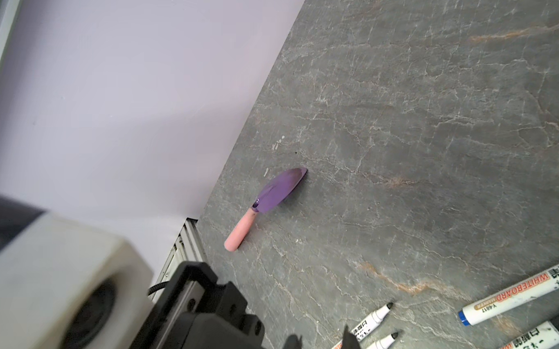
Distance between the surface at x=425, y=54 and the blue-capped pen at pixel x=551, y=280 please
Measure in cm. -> My estimate is 26.4 cm.
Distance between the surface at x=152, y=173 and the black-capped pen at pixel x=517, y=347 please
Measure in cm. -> My estimate is 66.2 cm.
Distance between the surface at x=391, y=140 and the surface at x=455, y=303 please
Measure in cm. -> My estimate is 18.4 cm.
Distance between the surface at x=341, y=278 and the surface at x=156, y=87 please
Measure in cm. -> My estimate is 48.9 cm.
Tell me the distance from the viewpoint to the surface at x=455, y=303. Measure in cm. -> Roughly 22.6 cm.
